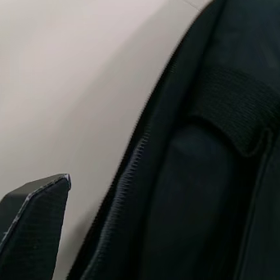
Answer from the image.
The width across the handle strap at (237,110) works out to 1.8in.
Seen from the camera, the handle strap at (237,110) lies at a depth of 5.9in.
